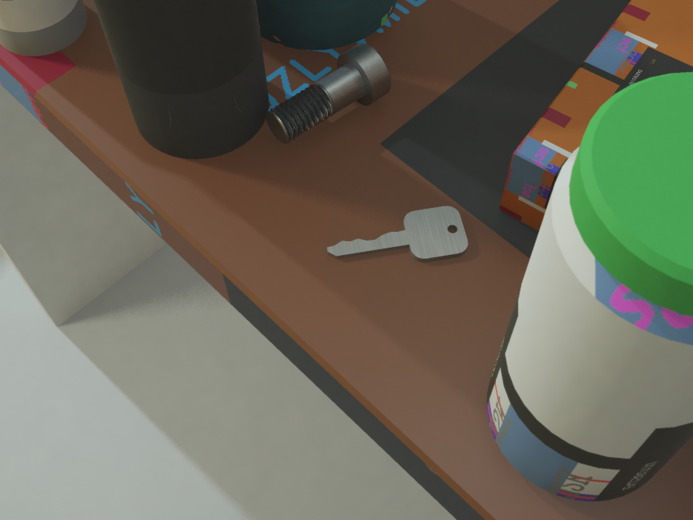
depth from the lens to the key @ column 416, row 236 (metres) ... 0.33
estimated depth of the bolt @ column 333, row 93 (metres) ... 0.35
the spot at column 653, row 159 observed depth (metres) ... 0.18
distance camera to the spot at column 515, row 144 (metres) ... 0.36
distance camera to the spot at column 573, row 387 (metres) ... 0.22
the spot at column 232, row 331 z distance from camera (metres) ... 1.08
